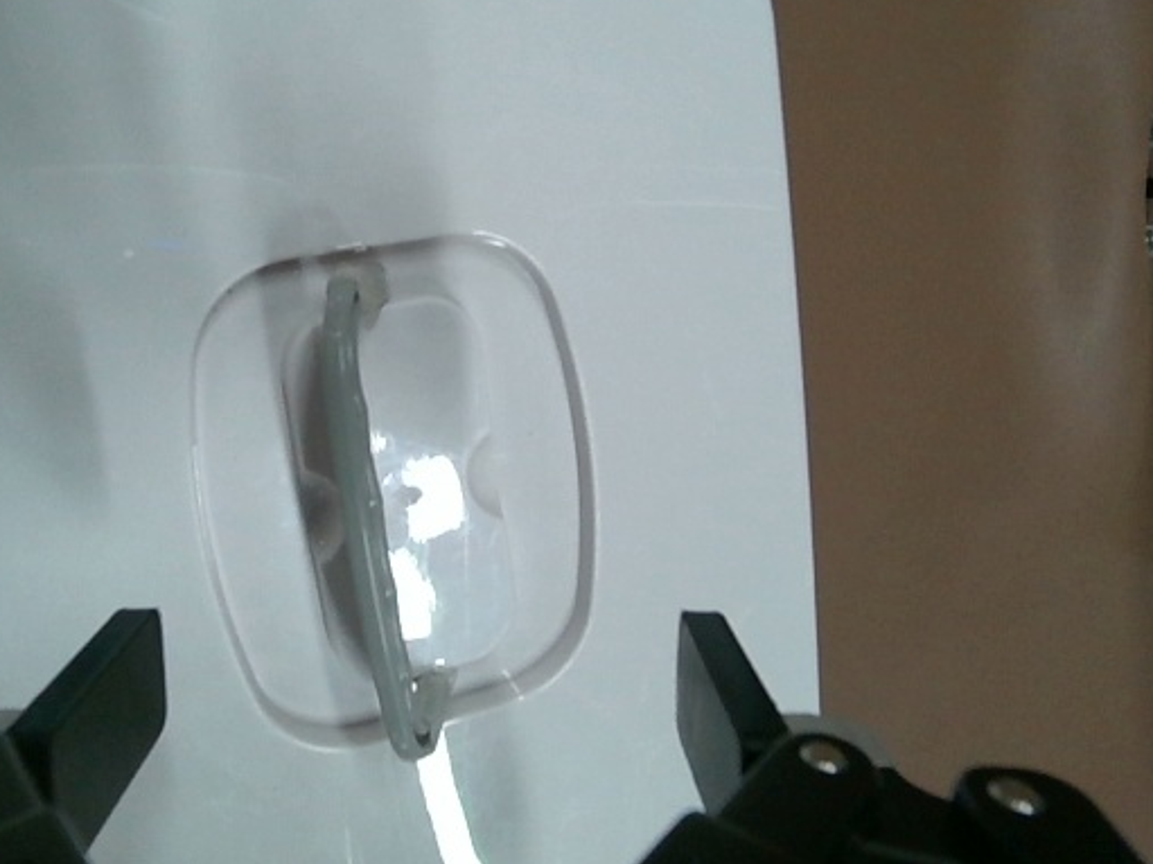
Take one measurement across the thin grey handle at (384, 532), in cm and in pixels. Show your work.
Real size ≈ 13.5 cm
Opposite edges: (340, 273), (423, 756)
Size in the image = sqrt((423 - 340)^2 + (756 - 273)^2) = 490 px
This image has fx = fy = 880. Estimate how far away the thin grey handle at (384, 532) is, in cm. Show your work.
Distance = focal length * real size / size in the image = 880 * 13.5 / 490 = 24.2 cm
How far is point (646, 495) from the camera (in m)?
0.254
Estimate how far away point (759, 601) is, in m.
0.267
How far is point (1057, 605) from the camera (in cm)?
49.2
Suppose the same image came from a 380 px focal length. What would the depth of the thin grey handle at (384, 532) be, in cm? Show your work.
Distance = focal length * real size / size in the image = 380 * 13.5 / 490 = 10.5 cm
